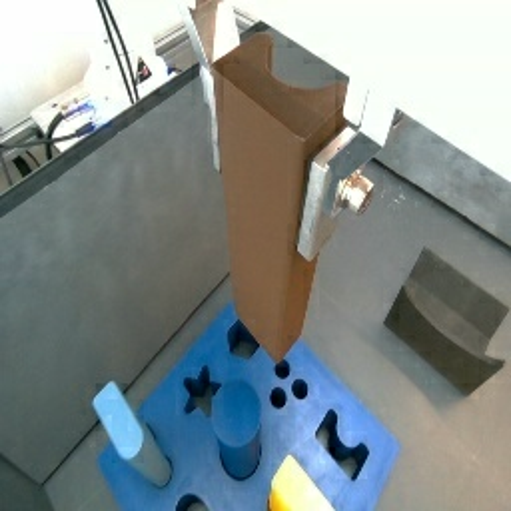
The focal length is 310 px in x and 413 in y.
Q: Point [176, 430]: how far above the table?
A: 50 mm
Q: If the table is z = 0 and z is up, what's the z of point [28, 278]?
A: 120 mm
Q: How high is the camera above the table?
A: 403 mm
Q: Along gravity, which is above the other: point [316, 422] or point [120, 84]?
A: Point [120, 84]
